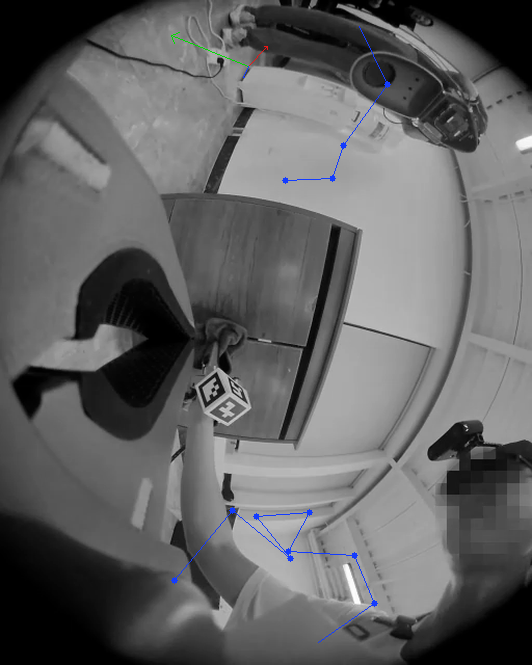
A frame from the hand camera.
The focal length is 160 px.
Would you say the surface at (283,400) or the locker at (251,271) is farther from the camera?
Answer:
the surface at (283,400)
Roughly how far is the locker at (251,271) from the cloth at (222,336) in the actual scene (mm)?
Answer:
183 millimeters
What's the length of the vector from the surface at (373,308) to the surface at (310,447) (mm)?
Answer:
1514 millimeters
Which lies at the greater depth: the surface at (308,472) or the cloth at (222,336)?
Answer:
the surface at (308,472)
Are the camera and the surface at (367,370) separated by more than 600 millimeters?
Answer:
yes
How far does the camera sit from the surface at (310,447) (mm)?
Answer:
1451 millimeters
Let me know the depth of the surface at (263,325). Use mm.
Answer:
424 millimeters
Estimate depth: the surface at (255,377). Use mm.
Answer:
456 millimeters
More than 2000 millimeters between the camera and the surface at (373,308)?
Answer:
no
